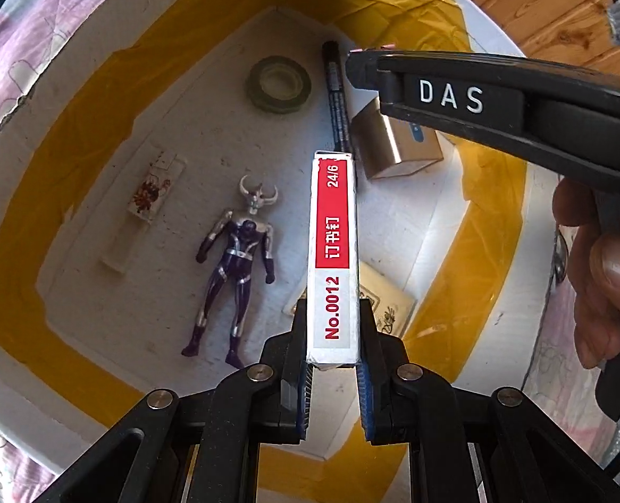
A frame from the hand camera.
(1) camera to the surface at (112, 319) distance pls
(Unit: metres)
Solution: approx. 0.168 metres
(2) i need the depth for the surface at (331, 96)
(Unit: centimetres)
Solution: approx. 23.0 centimetres
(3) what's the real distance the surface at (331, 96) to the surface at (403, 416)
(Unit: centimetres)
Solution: approx. 22.5 centimetres
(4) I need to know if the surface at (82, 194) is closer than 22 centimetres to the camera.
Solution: yes
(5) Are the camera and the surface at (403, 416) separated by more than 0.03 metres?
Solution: yes
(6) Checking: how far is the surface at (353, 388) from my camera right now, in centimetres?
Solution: approx. 22.0 centimetres
